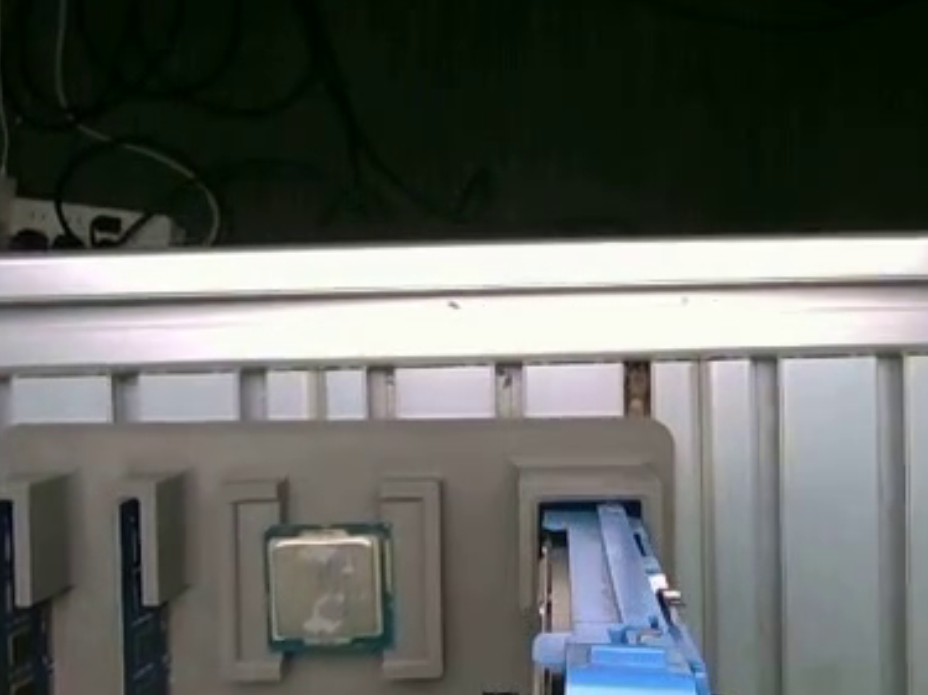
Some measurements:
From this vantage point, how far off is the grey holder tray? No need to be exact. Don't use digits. three hundred millimetres
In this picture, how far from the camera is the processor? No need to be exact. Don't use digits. two hundred eighty-seven millimetres
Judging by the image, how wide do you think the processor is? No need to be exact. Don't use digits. thirty-six millimetres
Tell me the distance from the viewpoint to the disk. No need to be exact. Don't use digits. one hundred ninety-four millimetres
